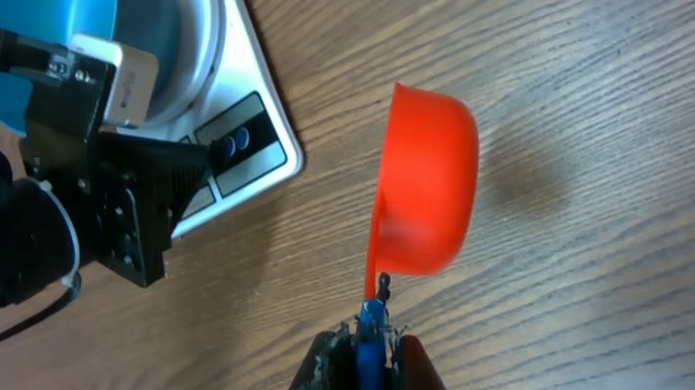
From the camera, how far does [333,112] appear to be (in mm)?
330

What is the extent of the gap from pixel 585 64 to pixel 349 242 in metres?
0.182

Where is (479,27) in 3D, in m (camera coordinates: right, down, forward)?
(0.079, -0.100, 0.278)

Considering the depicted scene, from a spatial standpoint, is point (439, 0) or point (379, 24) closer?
point (439, 0)

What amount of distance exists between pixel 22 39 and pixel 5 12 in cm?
17.7

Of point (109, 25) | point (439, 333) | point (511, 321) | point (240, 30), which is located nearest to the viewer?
point (511, 321)

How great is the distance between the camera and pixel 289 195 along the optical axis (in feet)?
1.154

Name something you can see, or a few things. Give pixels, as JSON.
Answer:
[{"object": "scoop", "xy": [427, 187]}]

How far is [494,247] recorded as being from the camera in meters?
0.279

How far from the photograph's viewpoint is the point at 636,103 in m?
0.238

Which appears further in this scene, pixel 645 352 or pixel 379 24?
pixel 379 24

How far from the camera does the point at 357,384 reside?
7.1cm

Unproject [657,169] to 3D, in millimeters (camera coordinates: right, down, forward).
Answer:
(161, -13, 235)

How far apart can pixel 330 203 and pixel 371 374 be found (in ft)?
0.847

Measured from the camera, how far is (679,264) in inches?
9.13

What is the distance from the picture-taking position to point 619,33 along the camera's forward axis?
0.241 metres

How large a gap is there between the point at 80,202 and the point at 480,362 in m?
0.244

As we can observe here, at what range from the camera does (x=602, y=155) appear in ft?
0.813
